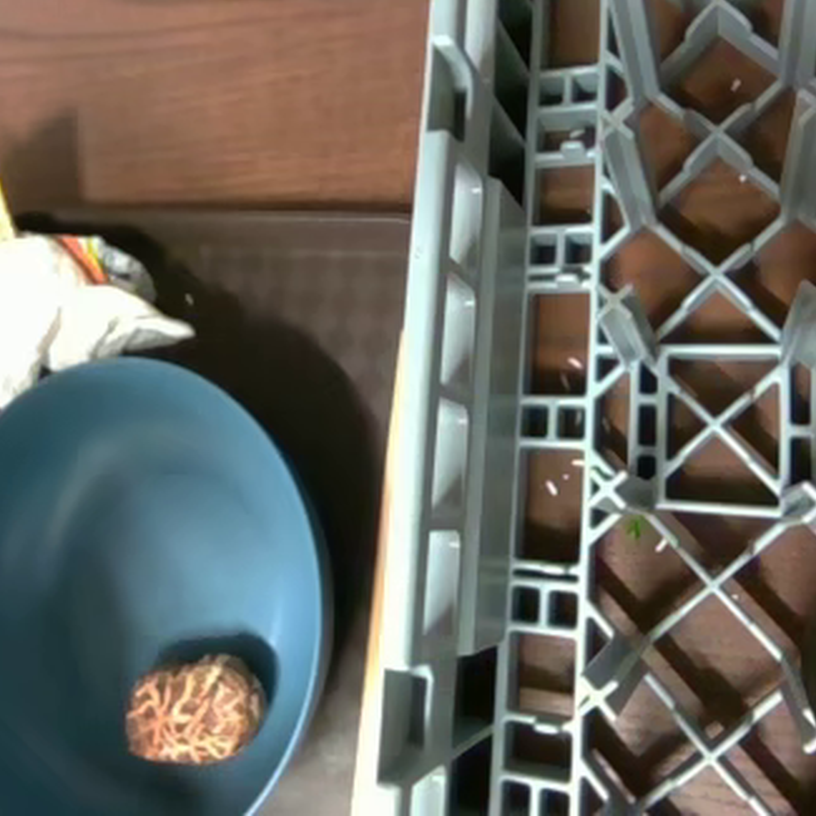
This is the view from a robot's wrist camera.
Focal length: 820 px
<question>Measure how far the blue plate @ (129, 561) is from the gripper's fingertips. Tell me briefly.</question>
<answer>approx 31.1 centimetres</answer>
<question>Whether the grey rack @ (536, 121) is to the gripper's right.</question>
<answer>yes</answer>
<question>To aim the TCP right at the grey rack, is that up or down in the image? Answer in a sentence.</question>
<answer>Nudge it up.</answer>
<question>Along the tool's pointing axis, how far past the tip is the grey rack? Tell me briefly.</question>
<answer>Still 26.4 centimetres.</answer>
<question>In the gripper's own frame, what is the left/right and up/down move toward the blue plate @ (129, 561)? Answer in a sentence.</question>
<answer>Move 12.2 centimetres left and 16.9 centimetres down.</answer>
